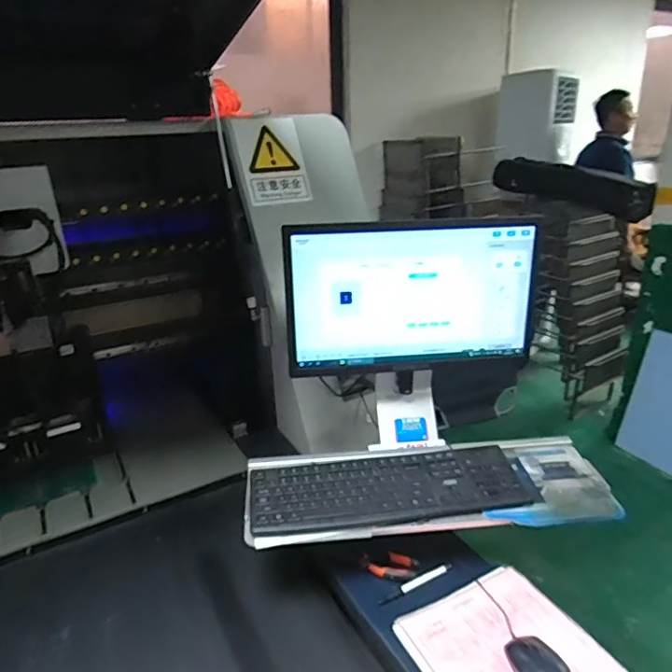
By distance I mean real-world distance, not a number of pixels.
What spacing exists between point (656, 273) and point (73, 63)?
7.821 feet

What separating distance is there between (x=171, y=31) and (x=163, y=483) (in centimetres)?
94.3

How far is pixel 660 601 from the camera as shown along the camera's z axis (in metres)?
1.780

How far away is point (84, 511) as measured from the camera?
101.8cm

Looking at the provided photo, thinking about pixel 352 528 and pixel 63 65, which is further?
pixel 63 65

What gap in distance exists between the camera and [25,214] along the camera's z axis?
1151 millimetres

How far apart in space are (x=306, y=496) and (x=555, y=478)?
0.434 meters

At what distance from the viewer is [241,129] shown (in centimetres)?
116.9

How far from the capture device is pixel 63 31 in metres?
1.093

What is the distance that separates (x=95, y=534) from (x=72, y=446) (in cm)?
25.9

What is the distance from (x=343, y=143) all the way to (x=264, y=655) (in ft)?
3.496

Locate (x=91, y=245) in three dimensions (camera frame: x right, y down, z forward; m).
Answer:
(-0.600, -0.223, 1.301)

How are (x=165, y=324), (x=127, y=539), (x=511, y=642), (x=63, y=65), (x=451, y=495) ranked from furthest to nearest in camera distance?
(x=165, y=324)
(x=63, y=65)
(x=127, y=539)
(x=451, y=495)
(x=511, y=642)

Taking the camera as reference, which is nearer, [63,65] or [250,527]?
[250,527]

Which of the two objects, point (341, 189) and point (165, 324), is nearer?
point (341, 189)

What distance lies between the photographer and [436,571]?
862 millimetres

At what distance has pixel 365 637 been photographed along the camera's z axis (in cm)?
79.8

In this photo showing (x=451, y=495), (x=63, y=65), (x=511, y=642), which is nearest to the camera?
(x=511, y=642)

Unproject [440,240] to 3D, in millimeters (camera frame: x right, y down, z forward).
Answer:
(174, -160, 889)

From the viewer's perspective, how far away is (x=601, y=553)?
1874mm

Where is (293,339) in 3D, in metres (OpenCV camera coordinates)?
(-0.073, 0.006, 0.917)

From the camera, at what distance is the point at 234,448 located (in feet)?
3.887

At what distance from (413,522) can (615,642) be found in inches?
52.34
